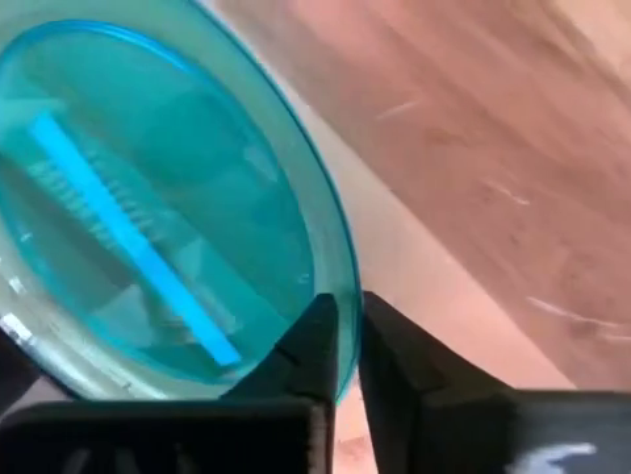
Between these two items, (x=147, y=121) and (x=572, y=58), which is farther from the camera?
(x=147, y=121)

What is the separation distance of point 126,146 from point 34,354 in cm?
10.7

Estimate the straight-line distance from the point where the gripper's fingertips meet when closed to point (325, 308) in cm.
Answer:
1.7

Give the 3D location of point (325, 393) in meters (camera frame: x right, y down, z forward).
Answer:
(0.001, 0.022, 0.061)

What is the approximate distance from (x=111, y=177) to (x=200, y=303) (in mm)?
45

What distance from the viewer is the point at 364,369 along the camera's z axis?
0.298 feet

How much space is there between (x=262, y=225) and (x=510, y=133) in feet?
0.203

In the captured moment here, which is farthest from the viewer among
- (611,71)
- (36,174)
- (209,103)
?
(36,174)

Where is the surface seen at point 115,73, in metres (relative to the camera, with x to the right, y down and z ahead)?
(-0.051, -0.041, 0.107)

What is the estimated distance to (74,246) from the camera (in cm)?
14.0

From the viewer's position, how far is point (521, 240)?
9.4cm

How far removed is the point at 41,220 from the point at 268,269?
0.272 ft

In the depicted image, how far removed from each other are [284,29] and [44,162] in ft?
0.289

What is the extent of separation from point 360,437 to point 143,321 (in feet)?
0.270

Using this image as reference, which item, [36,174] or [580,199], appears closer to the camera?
[580,199]

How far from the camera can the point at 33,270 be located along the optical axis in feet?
0.503

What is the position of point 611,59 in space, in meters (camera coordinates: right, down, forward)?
(0.050, -0.030, 0.073)

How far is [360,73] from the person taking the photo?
8.8 centimetres

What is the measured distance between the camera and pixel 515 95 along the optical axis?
0.080m

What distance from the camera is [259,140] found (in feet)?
0.337

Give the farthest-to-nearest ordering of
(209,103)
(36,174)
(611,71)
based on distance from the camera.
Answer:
(36,174), (209,103), (611,71)

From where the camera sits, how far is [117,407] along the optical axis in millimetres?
35

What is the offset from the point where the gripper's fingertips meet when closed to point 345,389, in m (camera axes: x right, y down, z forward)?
(0.001, 0.028, 0.023)

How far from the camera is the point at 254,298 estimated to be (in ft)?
0.405

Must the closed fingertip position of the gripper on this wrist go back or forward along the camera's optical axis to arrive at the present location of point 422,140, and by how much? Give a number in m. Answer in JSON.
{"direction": "back", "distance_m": 0.019}

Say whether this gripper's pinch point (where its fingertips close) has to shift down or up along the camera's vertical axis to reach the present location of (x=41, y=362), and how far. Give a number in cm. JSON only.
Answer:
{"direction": "down", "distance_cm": 3.1}
